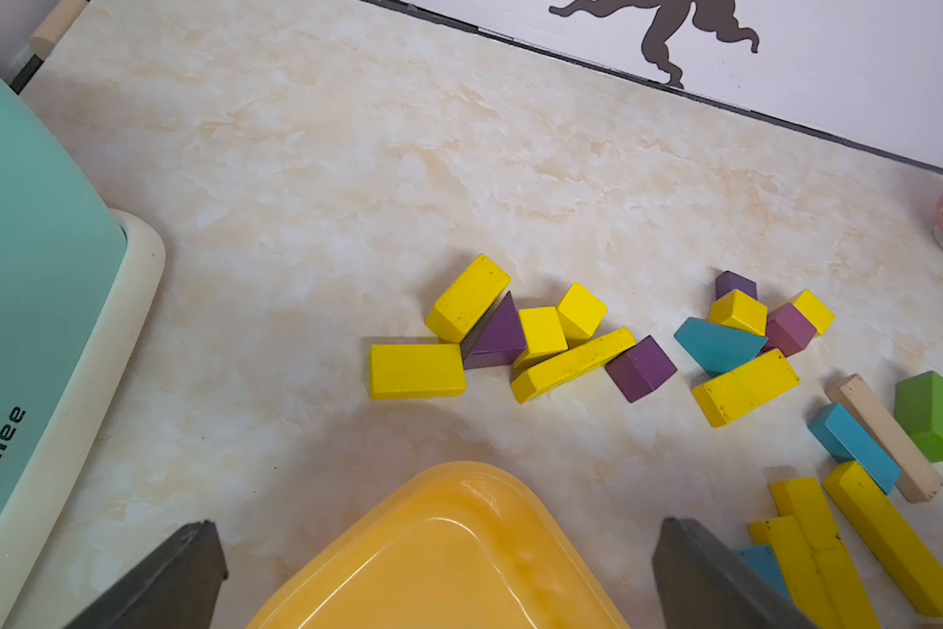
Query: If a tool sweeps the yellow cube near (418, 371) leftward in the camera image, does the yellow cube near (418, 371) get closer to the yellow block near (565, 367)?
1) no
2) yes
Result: 1) no
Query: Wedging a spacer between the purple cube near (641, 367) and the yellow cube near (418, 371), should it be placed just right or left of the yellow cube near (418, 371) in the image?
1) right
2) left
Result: 1) right
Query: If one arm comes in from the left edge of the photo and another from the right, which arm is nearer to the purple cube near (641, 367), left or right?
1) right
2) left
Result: 1) right
